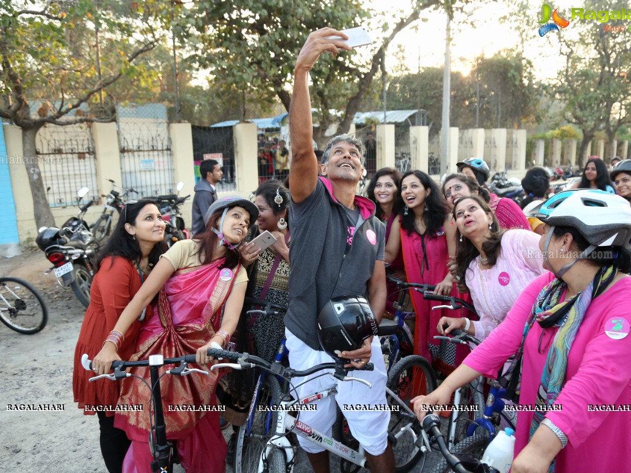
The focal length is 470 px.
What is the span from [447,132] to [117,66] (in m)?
8.26

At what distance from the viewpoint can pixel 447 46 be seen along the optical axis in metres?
10.9

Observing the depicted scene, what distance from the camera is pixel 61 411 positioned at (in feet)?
12.6

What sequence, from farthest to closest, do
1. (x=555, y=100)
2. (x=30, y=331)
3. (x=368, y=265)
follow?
1. (x=555, y=100)
2. (x=30, y=331)
3. (x=368, y=265)

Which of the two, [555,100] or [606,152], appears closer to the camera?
[555,100]

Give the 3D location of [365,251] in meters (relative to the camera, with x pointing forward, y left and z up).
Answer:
(2.38, -0.25, -0.08)

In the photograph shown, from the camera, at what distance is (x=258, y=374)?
299cm

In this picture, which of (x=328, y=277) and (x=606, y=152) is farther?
(x=606, y=152)

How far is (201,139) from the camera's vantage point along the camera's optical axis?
1090 centimetres

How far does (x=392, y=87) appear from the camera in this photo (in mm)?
26206

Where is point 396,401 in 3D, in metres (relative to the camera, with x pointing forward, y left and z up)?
(2.86, -0.49, -1.00)

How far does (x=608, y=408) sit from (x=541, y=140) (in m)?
25.5

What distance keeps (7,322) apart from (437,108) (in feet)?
78.6

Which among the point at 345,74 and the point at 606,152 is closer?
the point at 345,74

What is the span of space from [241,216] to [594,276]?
5.88ft

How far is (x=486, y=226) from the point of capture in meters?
2.87

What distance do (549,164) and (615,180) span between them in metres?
21.8

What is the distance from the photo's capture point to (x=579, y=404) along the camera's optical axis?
1.48 meters

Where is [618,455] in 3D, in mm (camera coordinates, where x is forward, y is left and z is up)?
(1656, -1080, -780)

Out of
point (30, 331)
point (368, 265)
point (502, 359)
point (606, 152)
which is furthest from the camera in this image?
point (606, 152)

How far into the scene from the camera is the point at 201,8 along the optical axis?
26.5ft

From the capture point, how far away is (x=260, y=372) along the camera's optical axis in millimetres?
2780

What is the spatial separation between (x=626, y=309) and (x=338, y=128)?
9.38m
